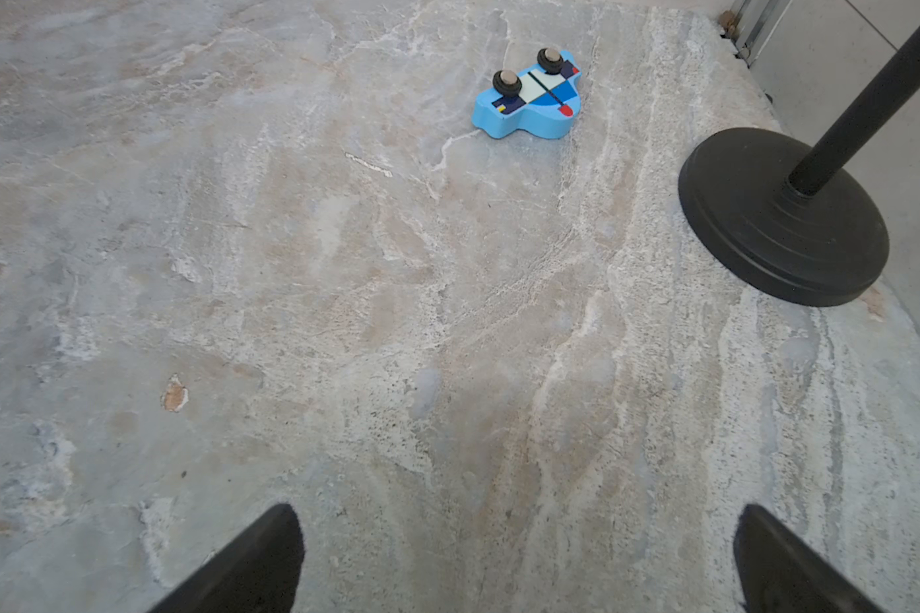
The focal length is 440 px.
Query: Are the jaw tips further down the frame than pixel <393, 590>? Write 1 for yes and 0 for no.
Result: 0
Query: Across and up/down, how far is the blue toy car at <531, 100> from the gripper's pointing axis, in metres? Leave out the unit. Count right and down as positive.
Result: (0.011, -0.056)
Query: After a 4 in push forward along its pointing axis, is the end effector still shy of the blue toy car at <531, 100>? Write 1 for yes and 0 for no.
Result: 1
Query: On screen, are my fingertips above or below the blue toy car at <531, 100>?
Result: below
